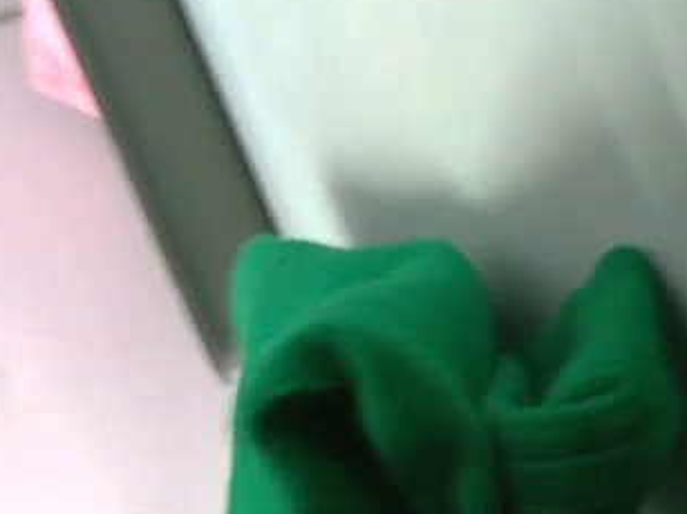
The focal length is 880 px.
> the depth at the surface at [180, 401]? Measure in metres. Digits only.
0.740
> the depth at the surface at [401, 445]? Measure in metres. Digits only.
0.098
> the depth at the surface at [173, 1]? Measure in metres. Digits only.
0.515
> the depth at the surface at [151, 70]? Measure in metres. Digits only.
0.499
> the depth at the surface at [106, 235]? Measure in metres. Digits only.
0.752
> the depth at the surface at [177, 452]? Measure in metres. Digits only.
0.734
